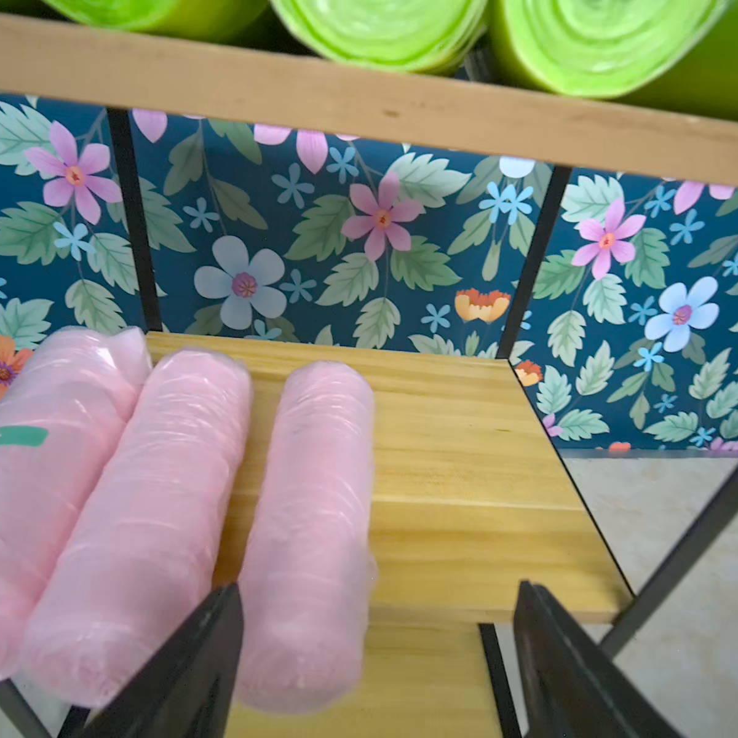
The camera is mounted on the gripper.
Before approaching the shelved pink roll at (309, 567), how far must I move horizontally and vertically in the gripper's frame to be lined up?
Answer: 24 mm left; 23 mm down
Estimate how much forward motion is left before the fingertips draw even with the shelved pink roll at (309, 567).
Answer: ~29 mm
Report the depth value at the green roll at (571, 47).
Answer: ~86 mm
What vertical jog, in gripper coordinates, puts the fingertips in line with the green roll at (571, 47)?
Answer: 106 mm up
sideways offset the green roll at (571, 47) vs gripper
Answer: 39 mm right
